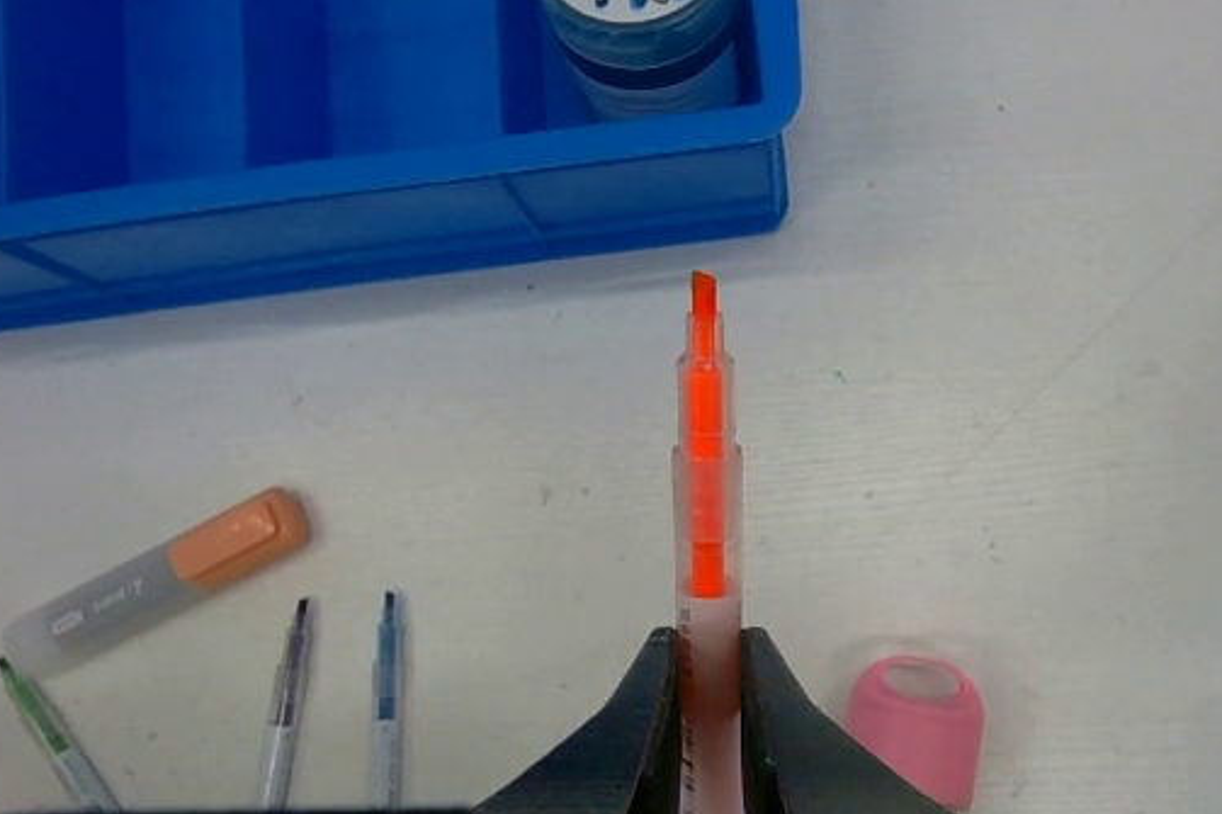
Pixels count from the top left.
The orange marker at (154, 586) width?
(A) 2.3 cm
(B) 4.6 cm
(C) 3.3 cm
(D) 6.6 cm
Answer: A
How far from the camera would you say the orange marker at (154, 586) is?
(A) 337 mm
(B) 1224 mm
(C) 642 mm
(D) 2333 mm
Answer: A
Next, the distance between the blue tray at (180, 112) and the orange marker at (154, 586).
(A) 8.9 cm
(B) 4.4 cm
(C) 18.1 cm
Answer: C
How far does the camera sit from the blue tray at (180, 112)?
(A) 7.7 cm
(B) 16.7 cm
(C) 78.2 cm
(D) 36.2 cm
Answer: D
